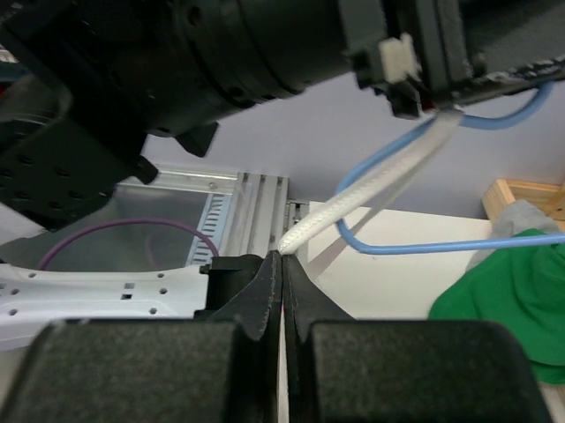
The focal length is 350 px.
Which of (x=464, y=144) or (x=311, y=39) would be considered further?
(x=464, y=144)

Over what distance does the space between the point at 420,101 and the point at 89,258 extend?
49.4cm

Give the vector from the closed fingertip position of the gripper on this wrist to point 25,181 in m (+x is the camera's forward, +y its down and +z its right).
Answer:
(0.003, -0.034, -0.114)

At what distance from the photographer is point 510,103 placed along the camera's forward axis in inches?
18.83

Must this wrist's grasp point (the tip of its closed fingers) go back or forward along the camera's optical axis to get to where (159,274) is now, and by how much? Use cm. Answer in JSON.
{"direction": "forward", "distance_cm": 15.7}

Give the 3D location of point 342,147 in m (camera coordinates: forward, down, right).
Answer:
(0.559, -0.110, 0.092)

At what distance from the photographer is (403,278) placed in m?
0.489

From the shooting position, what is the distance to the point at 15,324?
272mm

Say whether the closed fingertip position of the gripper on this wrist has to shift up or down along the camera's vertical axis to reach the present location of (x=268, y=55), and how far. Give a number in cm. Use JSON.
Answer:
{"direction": "up", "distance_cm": 7.3}

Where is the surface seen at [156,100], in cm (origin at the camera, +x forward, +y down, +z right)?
(14.0, -4.7, -5.3)

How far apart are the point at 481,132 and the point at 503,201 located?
4.70 inches

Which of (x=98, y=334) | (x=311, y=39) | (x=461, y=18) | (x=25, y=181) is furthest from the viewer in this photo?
(x=25, y=181)

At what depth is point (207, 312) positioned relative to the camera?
28.0cm

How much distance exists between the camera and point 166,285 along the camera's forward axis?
0.297m

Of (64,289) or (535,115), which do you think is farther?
(535,115)

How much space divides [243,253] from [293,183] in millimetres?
186

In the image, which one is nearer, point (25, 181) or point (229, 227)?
point (25, 181)

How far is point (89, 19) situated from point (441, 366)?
0.507 ft

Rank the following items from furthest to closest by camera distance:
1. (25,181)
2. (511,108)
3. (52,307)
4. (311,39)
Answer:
(511,108)
(52,307)
(25,181)
(311,39)

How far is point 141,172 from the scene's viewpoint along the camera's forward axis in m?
0.160

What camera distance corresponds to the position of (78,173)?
0.491 ft

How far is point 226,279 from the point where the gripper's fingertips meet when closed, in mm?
170

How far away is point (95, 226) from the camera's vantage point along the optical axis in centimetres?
50.0

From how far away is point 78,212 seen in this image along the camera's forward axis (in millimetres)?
174

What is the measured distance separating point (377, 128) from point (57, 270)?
19.52 inches

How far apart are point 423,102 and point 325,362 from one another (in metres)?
0.091

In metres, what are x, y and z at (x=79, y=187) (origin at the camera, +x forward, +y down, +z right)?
(0.155, -0.013, -0.093)
